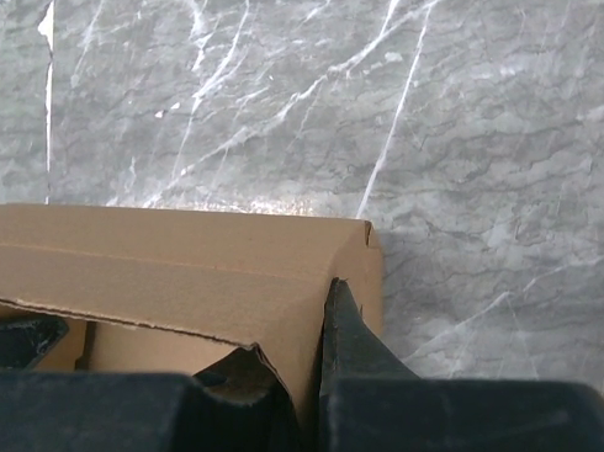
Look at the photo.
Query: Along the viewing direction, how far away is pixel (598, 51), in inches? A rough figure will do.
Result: Its depth is about 9 inches.
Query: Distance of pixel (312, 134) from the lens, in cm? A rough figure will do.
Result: It's 26 centimeters away.
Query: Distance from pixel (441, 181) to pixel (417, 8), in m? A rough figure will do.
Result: roughly 0.09 meters
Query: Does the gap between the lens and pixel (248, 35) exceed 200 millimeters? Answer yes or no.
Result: yes
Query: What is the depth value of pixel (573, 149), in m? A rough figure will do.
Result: That's 0.23 meters.
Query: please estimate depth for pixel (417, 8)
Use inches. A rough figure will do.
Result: Maybe 10 inches.
